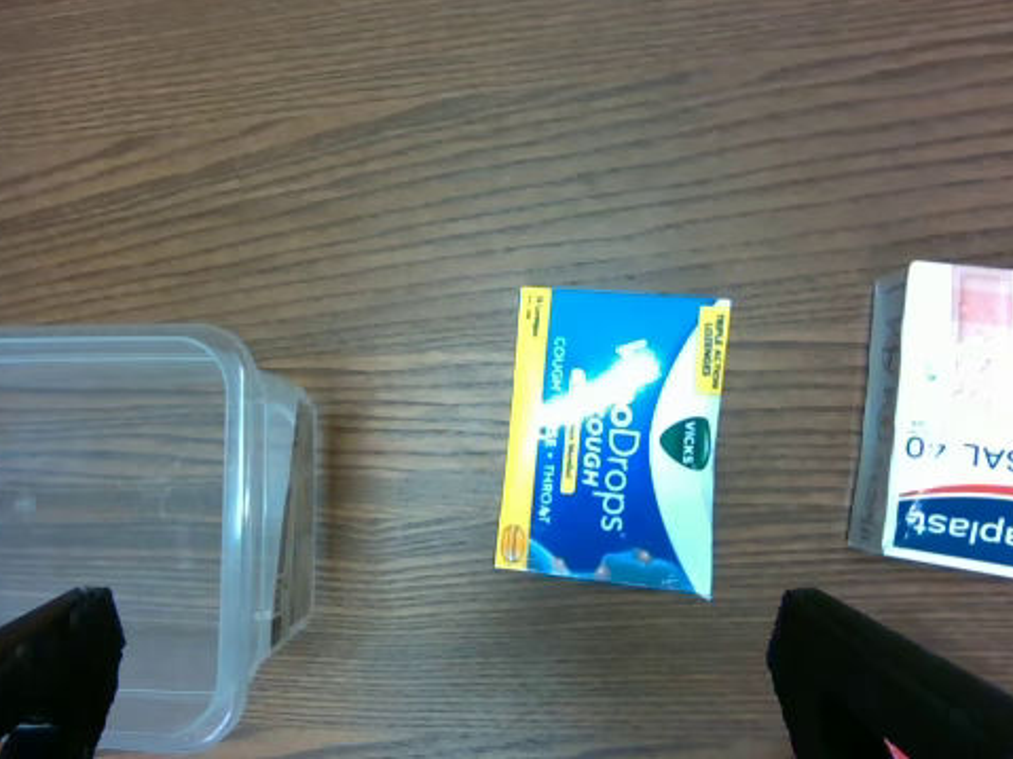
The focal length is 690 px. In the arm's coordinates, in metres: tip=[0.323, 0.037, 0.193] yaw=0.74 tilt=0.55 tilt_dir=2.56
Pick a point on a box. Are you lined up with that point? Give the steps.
Box: at (618, 377)
Where the gripper would land: (505, 510)
Gap right in the image ≈ 0.044 m
Gap up in the image ≈ 0.052 m
Image right, in the arm's axes = (cos(yaw), sin(yaw)) = (cos(0.74), sin(0.74)) = (0.738, 0.674)
Image up, in the arm's axes = (-sin(yaw), cos(yaw)) = (-0.674, 0.738)
Move = gap right × image right + gap up × image up = 0.044 × (0.738, 0.674) + 0.052 × (-0.674, 0.738) = (-0.003, 0.068) m
New position = tip + move = (0.323, 0.037) + (-0.003, 0.068) = (0.320, 0.105) m
Distance to move = √((-0.003)² + 0.068²) = 0.068 m
Lined up (within 0.02 m)? 0.068 ≥ 0.02, so no
